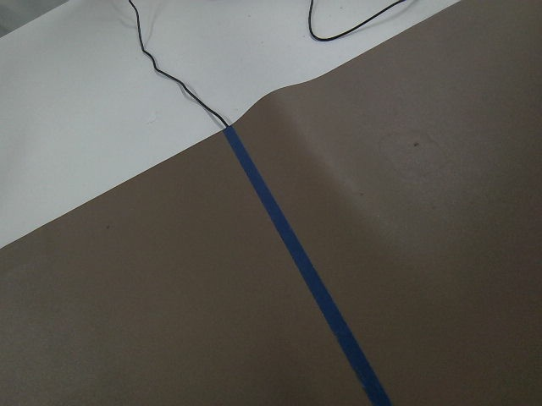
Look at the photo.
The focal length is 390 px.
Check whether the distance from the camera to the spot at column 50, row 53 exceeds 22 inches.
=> Yes.
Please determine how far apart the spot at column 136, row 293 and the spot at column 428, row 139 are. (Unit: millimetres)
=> Roughly 252 millimetres.
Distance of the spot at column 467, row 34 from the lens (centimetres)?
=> Roughly 34.7 centimetres.
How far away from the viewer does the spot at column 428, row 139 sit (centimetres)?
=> Roughly 30.2 centimetres.
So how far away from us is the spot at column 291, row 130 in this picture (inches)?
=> Roughly 13.4 inches.
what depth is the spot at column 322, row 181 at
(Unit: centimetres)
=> Roughly 30.7 centimetres.
